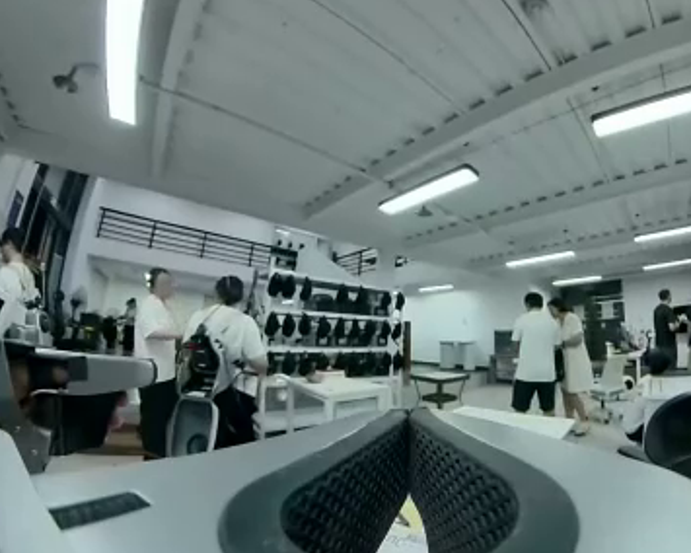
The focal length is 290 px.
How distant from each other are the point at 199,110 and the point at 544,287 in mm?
5980

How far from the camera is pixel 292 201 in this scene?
4062mm

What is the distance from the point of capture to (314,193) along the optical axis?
376.2 centimetres

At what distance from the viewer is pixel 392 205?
297.3 cm

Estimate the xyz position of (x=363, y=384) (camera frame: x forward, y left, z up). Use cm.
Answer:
(267.0, -13.9, -99.6)

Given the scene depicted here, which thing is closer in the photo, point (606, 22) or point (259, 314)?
point (606, 22)

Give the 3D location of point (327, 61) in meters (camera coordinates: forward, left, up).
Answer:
(1.734, 0.176, 1.415)

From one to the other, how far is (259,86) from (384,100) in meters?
0.943

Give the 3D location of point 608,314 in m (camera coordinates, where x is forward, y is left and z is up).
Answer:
(4.389, -5.125, -0.824)

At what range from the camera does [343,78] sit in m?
1.870

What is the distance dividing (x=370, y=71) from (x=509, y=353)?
5.514 metres

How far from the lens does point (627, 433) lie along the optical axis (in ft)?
5.670

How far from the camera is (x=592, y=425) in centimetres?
253.8

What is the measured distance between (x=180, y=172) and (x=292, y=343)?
96.36 inches

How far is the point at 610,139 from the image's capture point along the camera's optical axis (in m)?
1.787

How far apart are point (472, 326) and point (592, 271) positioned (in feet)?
8.734

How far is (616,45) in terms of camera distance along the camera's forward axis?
3.254ft

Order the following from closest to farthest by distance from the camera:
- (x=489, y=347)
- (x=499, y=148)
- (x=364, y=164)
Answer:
(x=499, y=148), (x=364, y=164), (x=489, y=347)

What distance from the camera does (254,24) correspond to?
148.9cm

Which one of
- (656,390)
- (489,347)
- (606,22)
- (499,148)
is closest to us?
(606,22)

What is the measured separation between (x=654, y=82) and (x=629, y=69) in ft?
1.743

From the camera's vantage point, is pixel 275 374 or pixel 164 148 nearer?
pixel 164 148

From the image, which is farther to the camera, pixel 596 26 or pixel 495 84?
pixel 495 84
